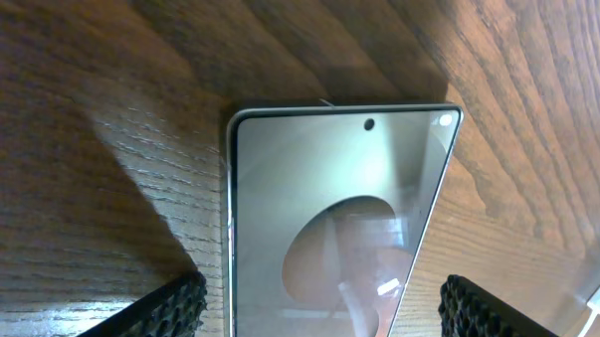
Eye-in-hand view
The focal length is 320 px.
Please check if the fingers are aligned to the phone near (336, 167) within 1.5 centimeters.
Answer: No
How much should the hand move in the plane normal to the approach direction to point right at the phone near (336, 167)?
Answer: Go 5 millimeters right and 35 millimeters up.
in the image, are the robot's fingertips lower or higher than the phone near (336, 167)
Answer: In the image, the robot's fingertips appear lower than the phone near (336, 167).
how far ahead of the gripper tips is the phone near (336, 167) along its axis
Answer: 14 millimeters along the approach axis.
